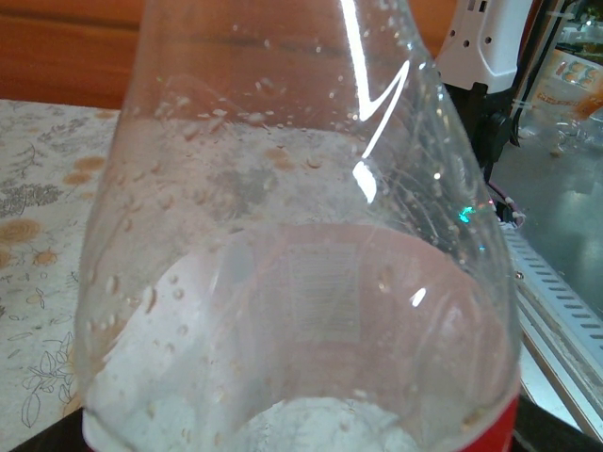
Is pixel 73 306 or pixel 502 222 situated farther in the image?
pixel 502 222

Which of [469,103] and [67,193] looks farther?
[67,193]

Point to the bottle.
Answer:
(301, 282)

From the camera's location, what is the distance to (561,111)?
2.319 feet

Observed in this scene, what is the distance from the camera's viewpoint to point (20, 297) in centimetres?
26.6

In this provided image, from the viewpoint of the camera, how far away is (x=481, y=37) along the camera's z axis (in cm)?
31.5

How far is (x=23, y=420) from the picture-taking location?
0.198 meters

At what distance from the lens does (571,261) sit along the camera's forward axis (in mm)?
390

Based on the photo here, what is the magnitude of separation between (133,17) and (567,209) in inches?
27.94

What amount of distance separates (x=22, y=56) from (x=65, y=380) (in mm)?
627

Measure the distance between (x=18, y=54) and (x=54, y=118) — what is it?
0.161 meters

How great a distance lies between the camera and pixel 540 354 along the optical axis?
27.6 centimetres

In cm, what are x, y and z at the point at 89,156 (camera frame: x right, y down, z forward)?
(-26.8, -8.7, 46.2)

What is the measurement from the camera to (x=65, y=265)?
0.299 metres

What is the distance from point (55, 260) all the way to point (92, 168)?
0.173m

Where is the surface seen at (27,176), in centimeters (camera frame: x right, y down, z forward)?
(-30.6, -5.4, 40.5)

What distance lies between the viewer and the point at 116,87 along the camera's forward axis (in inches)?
25.01

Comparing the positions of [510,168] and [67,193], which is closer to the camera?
[67,193]
